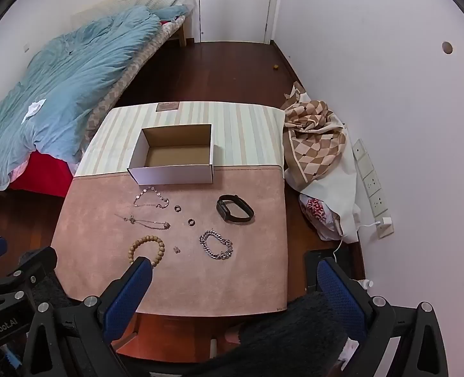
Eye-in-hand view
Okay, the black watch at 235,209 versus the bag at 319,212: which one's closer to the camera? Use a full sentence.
Between the black watch at 235,209 and the bag at 319,212, the one more in the foreground is the black watch.
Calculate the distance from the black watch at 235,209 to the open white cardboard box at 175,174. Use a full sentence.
A string stretched from the black watch at 235,209 to the open white cardboard box at 175,174 would measure 14.5 centimeters.
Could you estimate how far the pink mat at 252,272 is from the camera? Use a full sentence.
Measured from the camera, the pink mat at 252,272 is 34.8 centimeters away.
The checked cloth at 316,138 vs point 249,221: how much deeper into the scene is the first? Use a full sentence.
The checked cloth at 316,138 is farther from the camera than point 249,221 by 45.0 centimeters.
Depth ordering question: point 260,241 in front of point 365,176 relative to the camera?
yes
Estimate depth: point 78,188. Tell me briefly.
Looking through the camera, point 78,188 is about 42.0 centimeters away.
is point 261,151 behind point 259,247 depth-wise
yes
